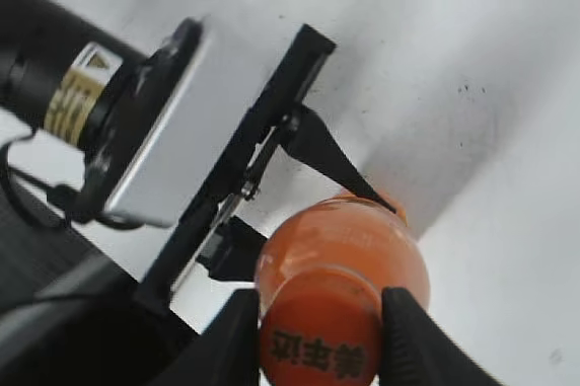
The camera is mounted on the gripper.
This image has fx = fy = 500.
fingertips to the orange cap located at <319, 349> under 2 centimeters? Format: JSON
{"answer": true}
